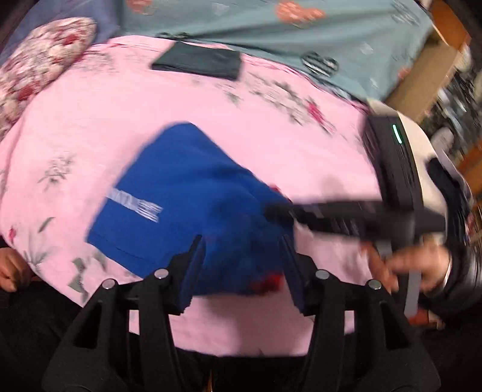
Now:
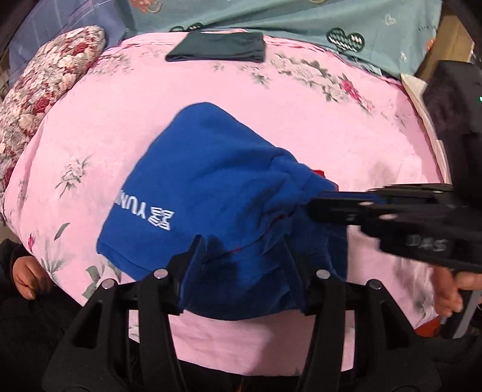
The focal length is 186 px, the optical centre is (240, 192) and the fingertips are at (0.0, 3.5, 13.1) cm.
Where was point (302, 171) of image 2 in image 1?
[261, 187]
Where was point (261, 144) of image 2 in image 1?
[229, 162]
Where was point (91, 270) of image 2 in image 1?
[77, 262]
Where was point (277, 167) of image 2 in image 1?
[240, 182]
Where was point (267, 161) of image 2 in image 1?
[233, 177]
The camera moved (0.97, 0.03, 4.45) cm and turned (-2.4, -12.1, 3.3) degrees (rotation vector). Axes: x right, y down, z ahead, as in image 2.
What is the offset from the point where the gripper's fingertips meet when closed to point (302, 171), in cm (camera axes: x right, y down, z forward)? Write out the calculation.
In image 1: (261, 187)
Lens distortion: small
Without the rotation = (261, 187) rotated by (2.4, 12.1, -3.3) degrees = (302, 176)
Shift in y = 176 - 171 = 5 px, too small to triangulate
Depth by eye ≈ 15.5 cm
Right of the camera ≈ 5.4 cm
Down from the camera ≈ -1.8 cm
From the fingertips = (right, down, depth) - fingertips = (5.4, -1.8, 15.5) - (0.0, 3.5, 13.1) = (5.4, -5.3, 2.4) cm
If I closed now, would that point be between the fingertips? no
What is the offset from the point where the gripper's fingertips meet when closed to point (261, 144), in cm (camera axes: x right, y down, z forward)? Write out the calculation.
In image 1: (229, 162)
Lens distortion: small
Without the rotation = (229, 162) rotated by (2.4, 12.1, -3.3) degrees = (267, 153)
Shift in y = 153 - 144 = 9 px, too small to triangulate
Depth by eye ≈ 16.3 cm
Right of the camera = (x - centre x) × depth / focal length = (261 - 240) × 16.3 / 186 = 1.8 cm
Down from the camera = (y - centre y) × depth / focal length = (144 - 192) × 16.3 / 186 = -4.2 cm
From the fingertips = (right, down, depth) - fingertips = (1.8, -4.2, 16.3) - (0.0, 3.5, 13.1) = (1.8, -7.7, 3.2) cm
If I closed now, would that point be between the fingertips? no
